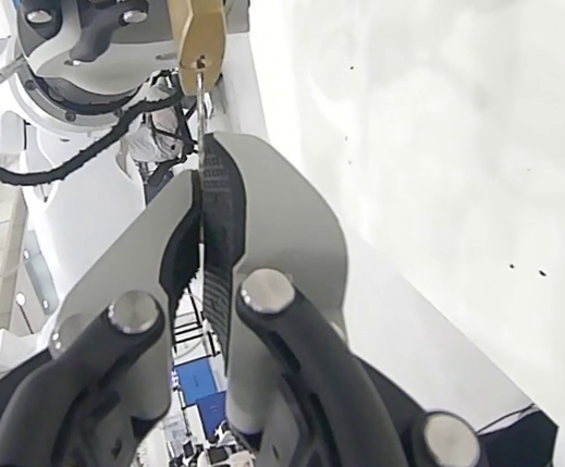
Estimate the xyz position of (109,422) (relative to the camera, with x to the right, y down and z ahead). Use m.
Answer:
(-0.030, 0.034, 0.094)

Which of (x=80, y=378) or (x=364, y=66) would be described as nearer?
(x=80, y=378)

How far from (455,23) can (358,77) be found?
0.385ft

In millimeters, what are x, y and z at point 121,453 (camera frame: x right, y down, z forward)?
(-29, 41, 99)

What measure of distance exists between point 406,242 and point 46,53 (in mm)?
284

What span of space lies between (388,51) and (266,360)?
0.925 feet

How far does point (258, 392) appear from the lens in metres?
0.104

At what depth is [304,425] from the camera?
92 millimetres

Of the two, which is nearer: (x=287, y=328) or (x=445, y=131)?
(x=287, y=328)

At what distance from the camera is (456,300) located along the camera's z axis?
0.374 meters

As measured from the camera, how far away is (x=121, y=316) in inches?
3.73

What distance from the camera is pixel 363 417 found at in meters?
0.087

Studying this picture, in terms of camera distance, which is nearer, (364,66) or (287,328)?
(287,328)

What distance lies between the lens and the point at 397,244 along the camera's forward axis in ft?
1.388

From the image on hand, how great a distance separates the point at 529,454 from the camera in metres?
1.165

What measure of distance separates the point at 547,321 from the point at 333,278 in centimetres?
22.8

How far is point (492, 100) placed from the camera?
0.884 ft

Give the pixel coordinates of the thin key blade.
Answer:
[200,122]
